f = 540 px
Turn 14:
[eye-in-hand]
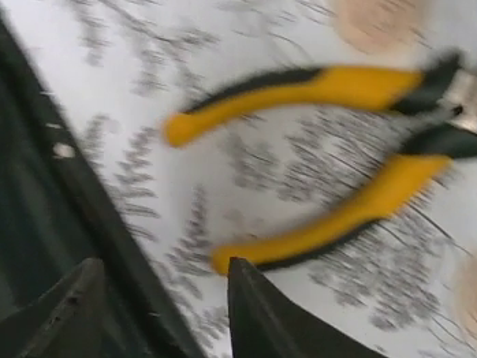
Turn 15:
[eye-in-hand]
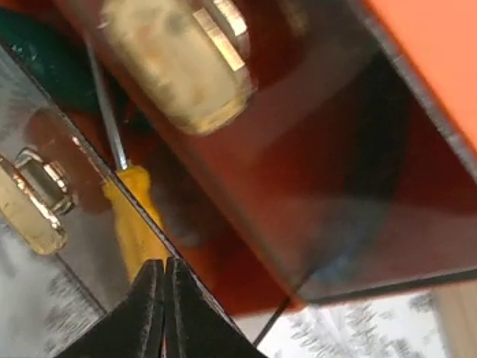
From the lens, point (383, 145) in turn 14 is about 19 cm away.
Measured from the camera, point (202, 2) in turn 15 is 11 cm away.
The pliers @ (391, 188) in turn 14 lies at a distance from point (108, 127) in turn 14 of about 10 cm.
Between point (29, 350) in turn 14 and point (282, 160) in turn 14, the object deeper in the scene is point (282, 160) in turn 14.
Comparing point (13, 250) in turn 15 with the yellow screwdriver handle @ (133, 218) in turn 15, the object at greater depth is point (13, 250) in turn 15.
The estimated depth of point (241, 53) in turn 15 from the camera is 12 cm.
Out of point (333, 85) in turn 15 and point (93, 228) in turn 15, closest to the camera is point (333, 85) in turn 15.
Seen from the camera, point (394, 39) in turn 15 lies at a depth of 11 cm.
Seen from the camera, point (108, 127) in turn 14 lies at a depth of 20 cm.
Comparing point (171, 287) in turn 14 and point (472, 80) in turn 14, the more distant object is point (171, 287) in turn 14.
